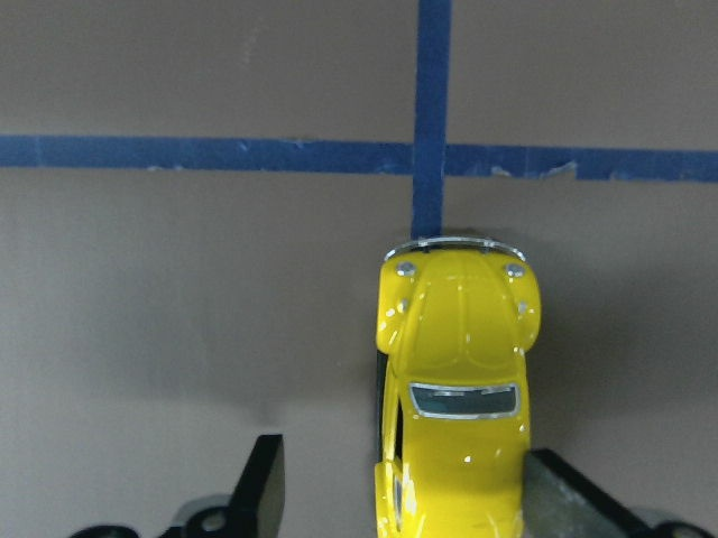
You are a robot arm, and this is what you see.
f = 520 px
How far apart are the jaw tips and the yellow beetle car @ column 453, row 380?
About 1.4 inches straight-line.

